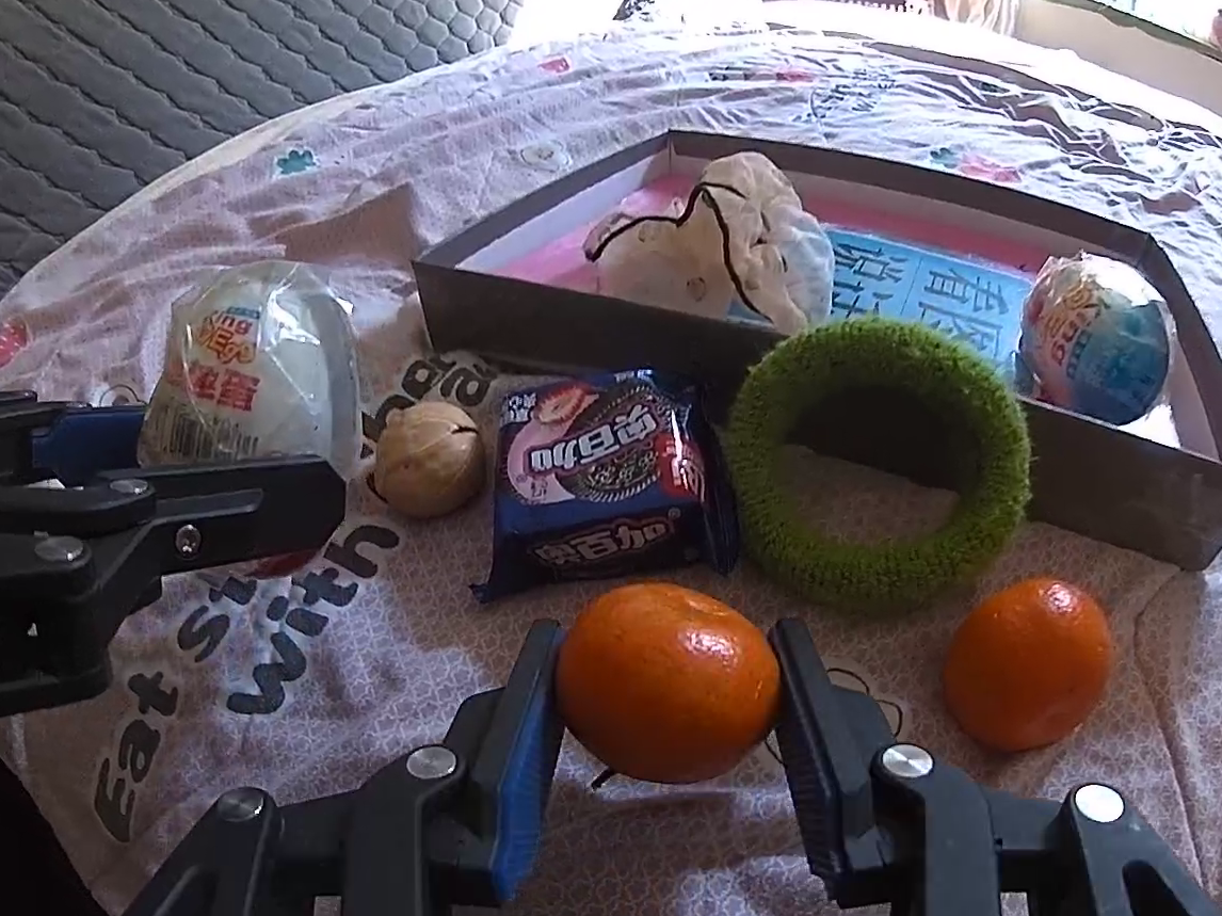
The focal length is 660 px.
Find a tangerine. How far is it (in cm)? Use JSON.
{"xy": [669, 681], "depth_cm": 9.3}
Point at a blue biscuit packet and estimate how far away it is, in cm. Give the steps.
Pixel: (611, 471)
Endpoints: (492, 497), (706, 457)
Span in pixels = √((706 - 492)² + (497 - 457)²) = 218 px
Actual span ≈ 5.4 cm
Distance from the camera = focal length × actual span / span in pixels = 660 × 5.4 / 218 = 16.3 cm
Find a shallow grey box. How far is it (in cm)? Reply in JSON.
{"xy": [1147, 488], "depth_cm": 14.8}
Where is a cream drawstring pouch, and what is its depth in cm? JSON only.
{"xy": [732, 247], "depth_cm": 20.9}
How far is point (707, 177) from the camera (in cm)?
22.9
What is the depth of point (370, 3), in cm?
64.2
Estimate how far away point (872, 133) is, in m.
0.452
